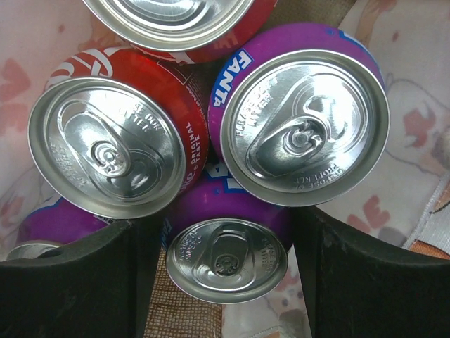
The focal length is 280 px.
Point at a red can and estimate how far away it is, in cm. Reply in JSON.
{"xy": [121, 160], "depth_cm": 9.5}
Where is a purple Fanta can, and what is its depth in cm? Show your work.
Position in the image: (299, 112)
Endpoints: (226, 166), (375, 62)
Apparent span = √((375 − 226)² + (166 − 62)²) = 182 px
Physical span ≈ 5.8 cm
Distance from the camera = focal length × physical span / apparent span = 280 × 5.8 / 182 = 8.9 cm
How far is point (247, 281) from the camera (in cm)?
12.0
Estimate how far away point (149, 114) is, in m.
0.088
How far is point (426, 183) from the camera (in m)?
0.104
